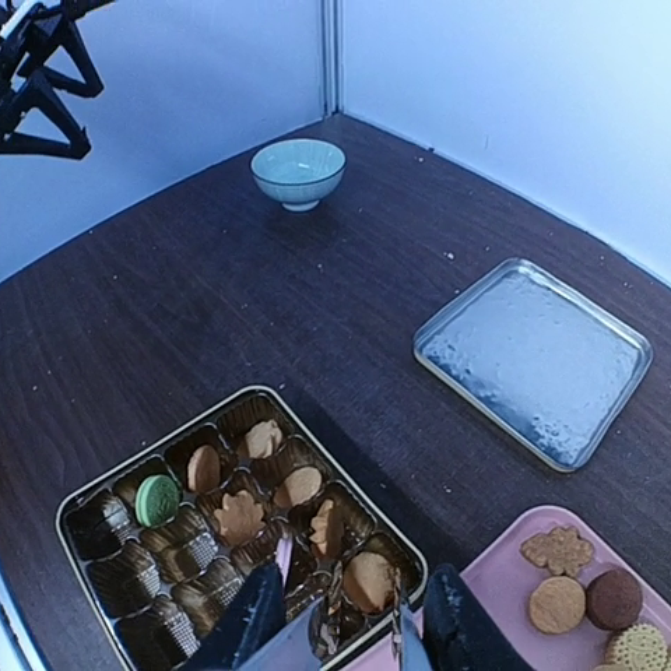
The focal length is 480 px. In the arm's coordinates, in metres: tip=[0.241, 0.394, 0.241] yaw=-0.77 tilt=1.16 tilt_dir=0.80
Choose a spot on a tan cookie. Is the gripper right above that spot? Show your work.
Tan cookie: at (368, 579)
Spot straight below the gripper: (354, 648)
Error right in the image ≈ 0.009 m
Error up in the image ≈ 0.045 m
Image right, in the arm's axes = (cos(yaw), sin(yaw)) = (cos(-0.77), sin(-0.77)) = (0.718, -0.696)
Image up, in the arm's axes = (-sin(yaw), cos(yaw)) = (0.696, 0.718)
Move = error right × image right + error up × image up = 0.009 × (0.718, -0.696) + 0.045 × (0.696, 0.718) = (0.038, 0.026) m
Target = tip + move = (0.241, 0.394) + (0.038, 0.026) = (0.279, 0.420) m
Length of the move = √(0.038² + 0.026²) = 0.046 m
Lined up (within 0.02 m)? 0.046 ≥ 0.02, so no
